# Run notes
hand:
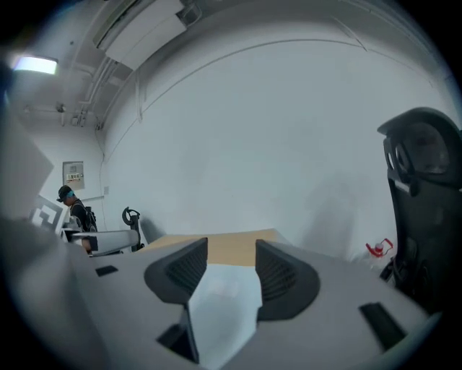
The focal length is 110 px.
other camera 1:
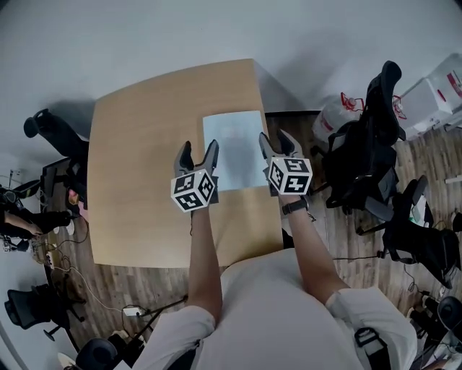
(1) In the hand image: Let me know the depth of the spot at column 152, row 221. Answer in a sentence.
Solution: The spot at column 152, row 221 has a depth from the camera of 100.1 centimetres.
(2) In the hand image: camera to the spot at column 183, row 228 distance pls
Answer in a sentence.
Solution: Along the camera's viewing axis, the spot at column 183, row 228 is 85.7 centimetres out.
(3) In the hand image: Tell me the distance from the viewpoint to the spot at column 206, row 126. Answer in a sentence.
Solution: The spot at column 206, row 126 lies at roughly 69.6 centimetres from the camera.
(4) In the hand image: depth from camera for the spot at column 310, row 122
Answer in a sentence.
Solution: From the lens, the spot at column 310, row 122 is about 50.0 centimetres away.
